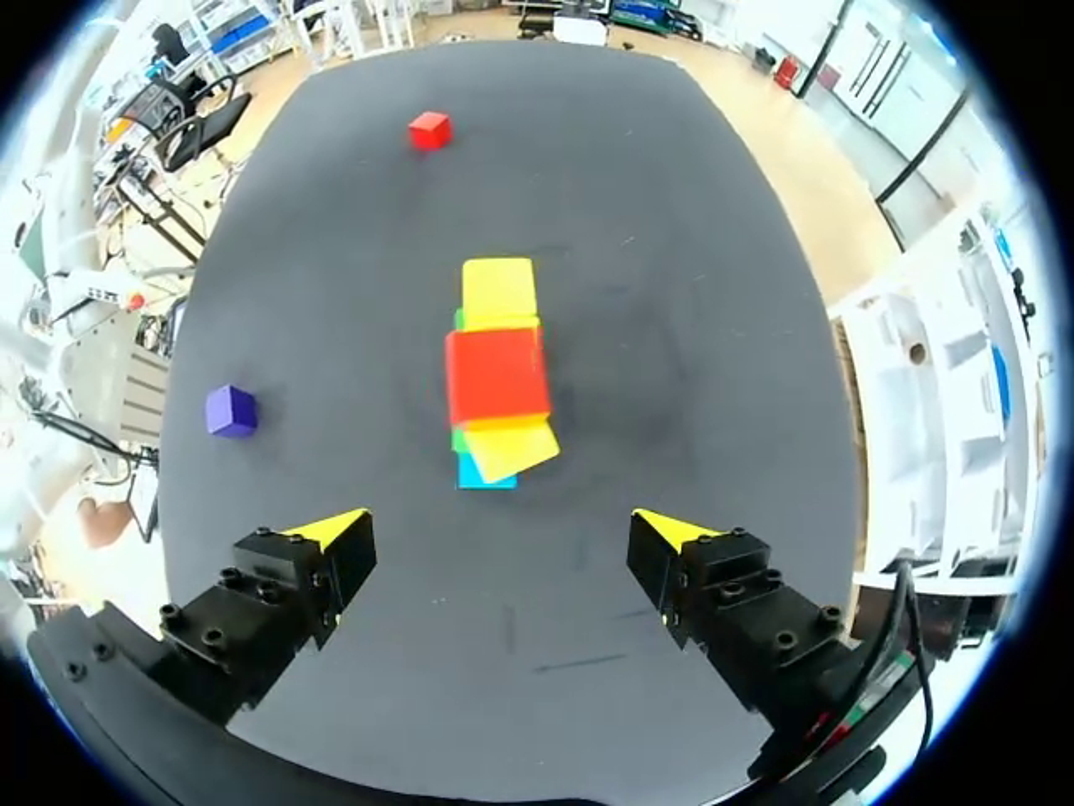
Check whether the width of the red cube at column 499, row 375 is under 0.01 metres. no
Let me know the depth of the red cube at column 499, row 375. 4.3 inches
